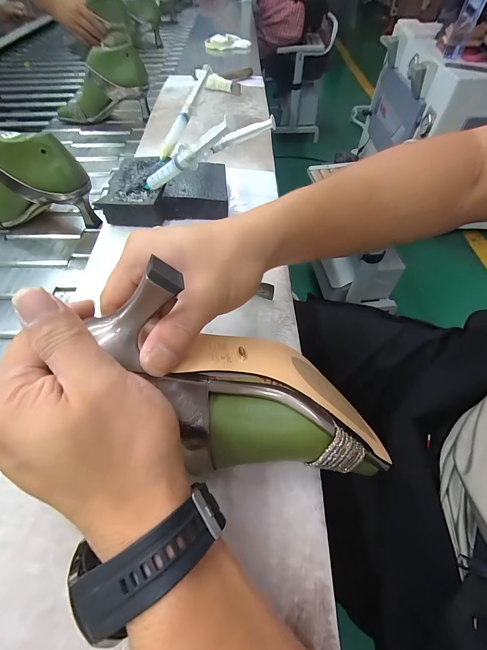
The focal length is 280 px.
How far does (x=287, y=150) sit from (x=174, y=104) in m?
1.612

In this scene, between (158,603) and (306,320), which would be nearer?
(158,603)

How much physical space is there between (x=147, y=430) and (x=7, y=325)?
357mm

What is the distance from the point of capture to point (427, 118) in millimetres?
1110

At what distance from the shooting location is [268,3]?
59.73 inches

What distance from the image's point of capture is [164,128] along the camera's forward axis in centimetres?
56.2

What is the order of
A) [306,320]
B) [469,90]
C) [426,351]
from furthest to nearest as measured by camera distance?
1. [469,90]
2. [306,320]
3. [426,351]

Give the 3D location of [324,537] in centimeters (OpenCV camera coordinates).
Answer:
(5.8, 15.2, 20.4)

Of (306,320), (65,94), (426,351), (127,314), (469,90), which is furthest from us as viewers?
(469,90)

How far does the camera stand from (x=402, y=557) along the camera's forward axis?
27.9 centimetres

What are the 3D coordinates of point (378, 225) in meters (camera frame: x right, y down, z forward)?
(0.122, -0.090, 0.259)

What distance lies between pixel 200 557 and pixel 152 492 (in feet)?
0.113

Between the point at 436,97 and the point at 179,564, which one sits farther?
the point at 436,97

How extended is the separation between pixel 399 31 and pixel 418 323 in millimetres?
1681

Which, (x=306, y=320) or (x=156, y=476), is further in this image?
(x=306, y=320)

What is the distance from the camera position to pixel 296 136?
202.6 centimetres

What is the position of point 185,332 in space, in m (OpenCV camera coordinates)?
(-0.034, 0.005, 0.169)

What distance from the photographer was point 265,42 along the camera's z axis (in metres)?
1.707

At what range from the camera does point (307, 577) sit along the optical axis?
18.9 centimetres

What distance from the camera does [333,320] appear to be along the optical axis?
44.0cm

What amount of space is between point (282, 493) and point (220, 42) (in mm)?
1265

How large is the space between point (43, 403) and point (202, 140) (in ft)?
0.960

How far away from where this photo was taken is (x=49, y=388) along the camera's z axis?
127 mm
